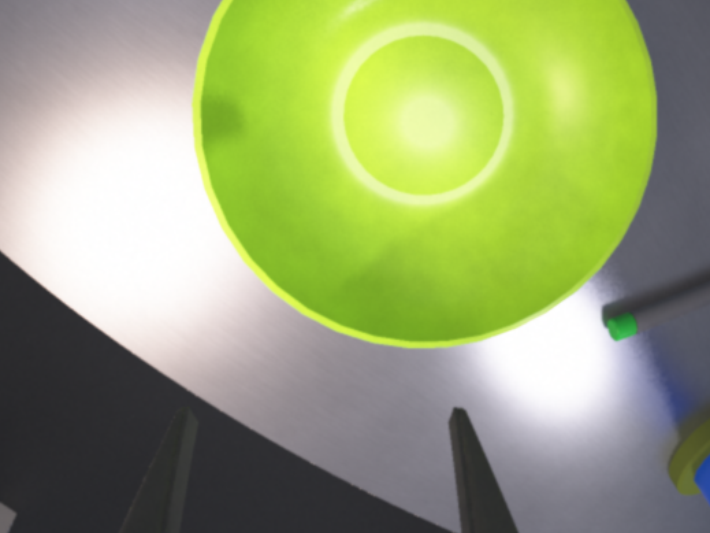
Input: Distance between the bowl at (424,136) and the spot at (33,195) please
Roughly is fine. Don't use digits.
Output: Nineteen centimetres
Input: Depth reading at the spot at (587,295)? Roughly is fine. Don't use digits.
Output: Twenty-three centimetres
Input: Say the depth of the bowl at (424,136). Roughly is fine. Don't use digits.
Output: Nineteen centimetres
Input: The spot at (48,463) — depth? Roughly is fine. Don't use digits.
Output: One hundred eleven centimetres
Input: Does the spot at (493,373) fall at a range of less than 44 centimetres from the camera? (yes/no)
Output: Yes
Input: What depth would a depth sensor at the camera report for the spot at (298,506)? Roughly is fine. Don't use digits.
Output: One hundred nineteen centimetres
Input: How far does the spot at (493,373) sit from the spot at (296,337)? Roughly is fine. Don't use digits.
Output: Eleven centimetres
